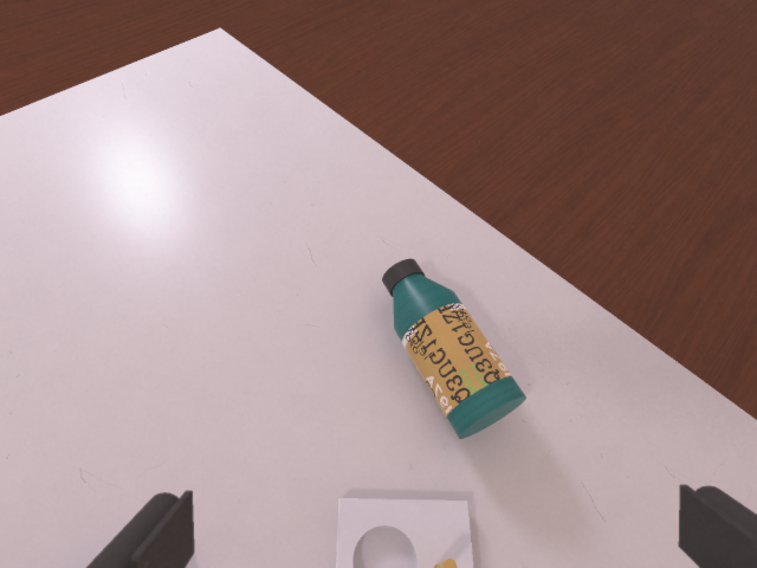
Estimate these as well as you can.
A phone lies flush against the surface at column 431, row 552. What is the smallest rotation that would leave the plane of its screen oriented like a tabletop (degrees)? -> 0°
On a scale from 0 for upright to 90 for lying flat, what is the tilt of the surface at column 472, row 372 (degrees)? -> 76°
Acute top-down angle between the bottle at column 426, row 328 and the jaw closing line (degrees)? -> 63°
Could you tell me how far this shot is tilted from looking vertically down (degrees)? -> 34°
